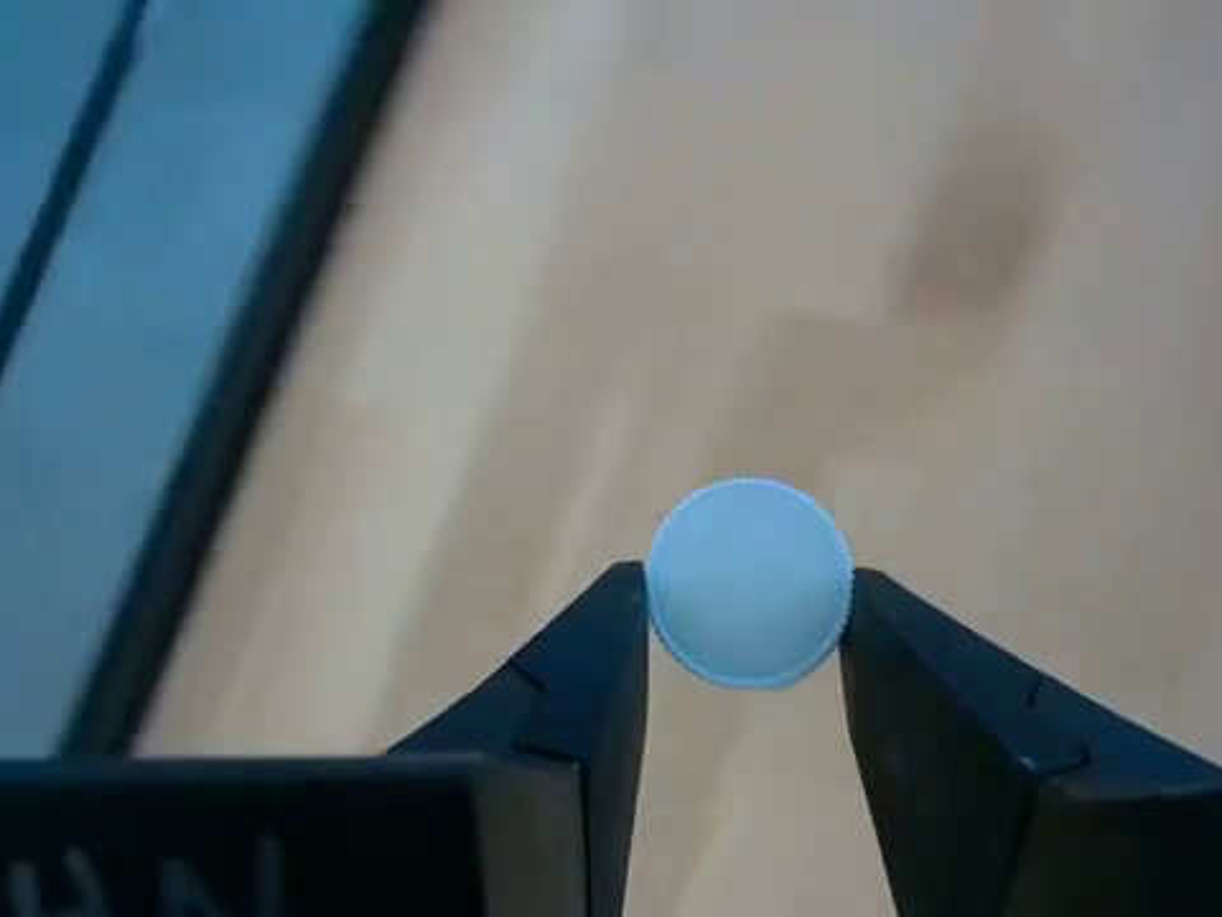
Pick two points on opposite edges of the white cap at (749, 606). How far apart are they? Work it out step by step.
Physical size ~ 2.6 cm
Opposite edges: (749, 480), (749, 686)
Apparent size = 686 - 480 = 206 px
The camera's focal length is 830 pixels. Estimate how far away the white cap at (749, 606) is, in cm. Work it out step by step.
Depth = focal length * physical size / apparent size = 830 * 2.6 / 206 = 10.5 cm
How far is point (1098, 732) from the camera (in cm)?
6.4
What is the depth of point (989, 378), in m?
0.310
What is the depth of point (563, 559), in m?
0.331
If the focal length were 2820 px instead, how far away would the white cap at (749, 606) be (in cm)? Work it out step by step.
Depth = focal length * physical size / apparent size = 2820 * 2.6 / 206 = 35.6 cm
